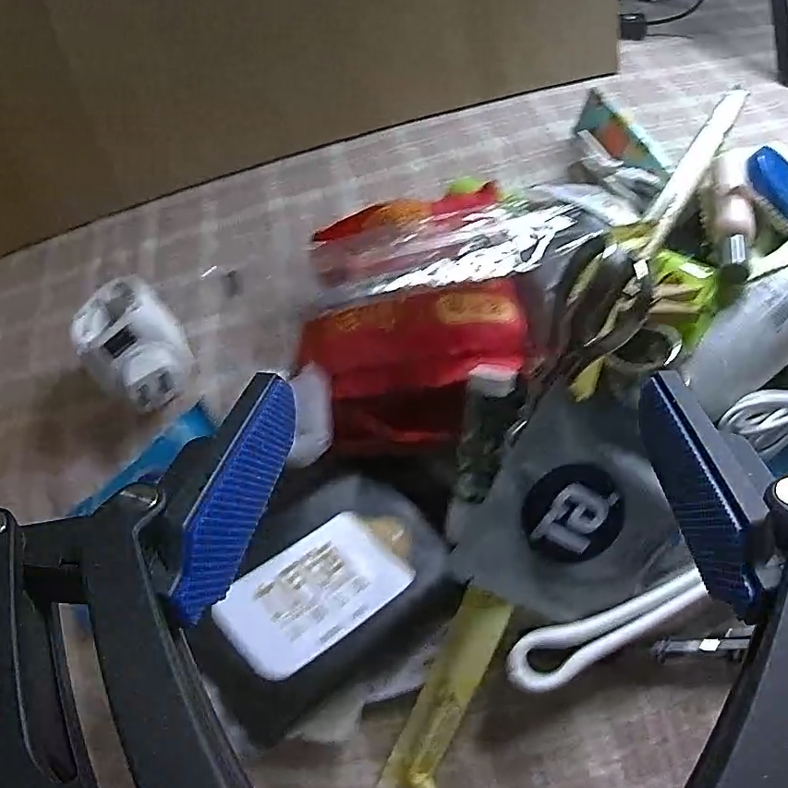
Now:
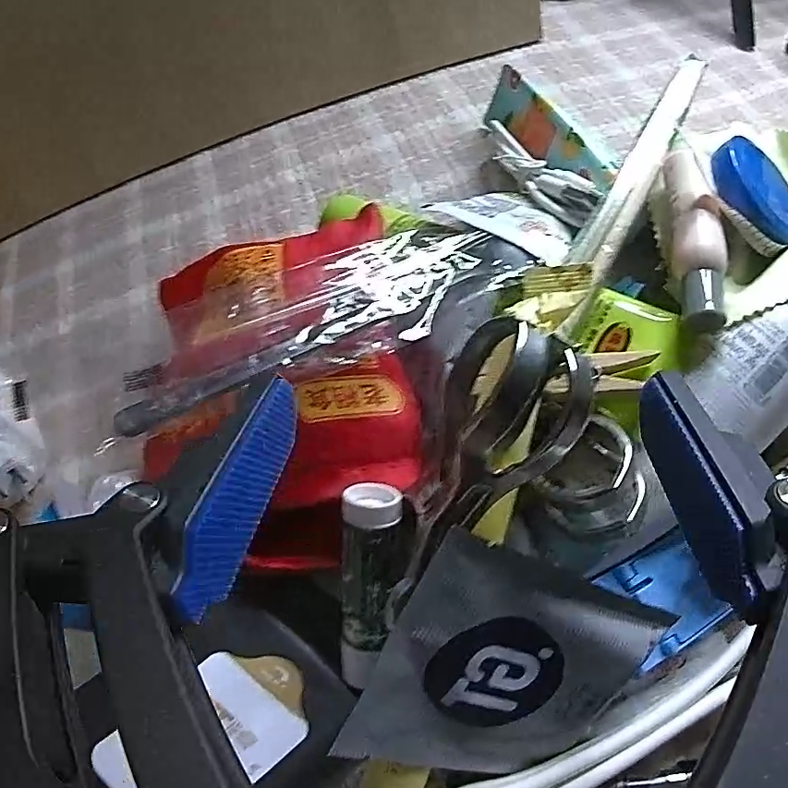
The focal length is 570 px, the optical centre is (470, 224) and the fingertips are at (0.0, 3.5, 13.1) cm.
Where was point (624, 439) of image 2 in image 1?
[674, 336]
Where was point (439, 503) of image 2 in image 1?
[545, 367]
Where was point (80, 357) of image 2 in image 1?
[225, 295]
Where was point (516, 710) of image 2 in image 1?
[587, 551]
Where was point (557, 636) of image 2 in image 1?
[621, 486]
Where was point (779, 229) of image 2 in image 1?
out of view
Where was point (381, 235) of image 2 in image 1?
[497, 204]
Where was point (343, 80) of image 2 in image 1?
[456, 94]
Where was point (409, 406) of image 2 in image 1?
[521, 316]
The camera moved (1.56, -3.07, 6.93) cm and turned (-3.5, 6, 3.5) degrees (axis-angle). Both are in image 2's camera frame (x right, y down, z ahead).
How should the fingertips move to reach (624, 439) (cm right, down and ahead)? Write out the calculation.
In image 1: (674, 336)
Lens distortion: large, but it has little effect on this depth
Without the rotation = (674, 336) rotated by (3.5, -6, -3.5) degrees = (612, 287)
Disparity in y = 287 − 439 = -152 px
Pixels from centre = 287 − 224 = 63 px
Depth = (focal length × move down − pixels from centre × move ahead) / disparity = (570 × (-3.07) − 63 × 6.93) / (-152) = (-1749.9 − 436.59) / (-152) = -2186.49 / (-152) = 14.4 cm
Right of the camera ≈ 4.2 cm
Down from the camera ≈ 5.9 cm
From the fingertips = (right, down, depth) − fingertips = (4.2, 5.9, 14.4) − (0.0, 3.5, 13.1) = (4.2, 2.4, 1.3) cm
Would closing now pinch that exact spot? no
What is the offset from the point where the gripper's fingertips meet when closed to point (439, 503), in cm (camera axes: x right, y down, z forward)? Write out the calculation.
In image 1: (545, 367)
Lens distortion: too large to triangulate
Depth by eye ≈ 12.6 cm
Right of the camera ≈ -0.8 cm
Down from the camera ≈ 6.7 cm
From the fingertips = (right, down, depth) − fingertips = (-0.8, 6.7, 12.6) − (0.0, 3.5, 13.1) = (-0.8, 3.2, -0.5) cm
Would closing now pinch that exact spot? no
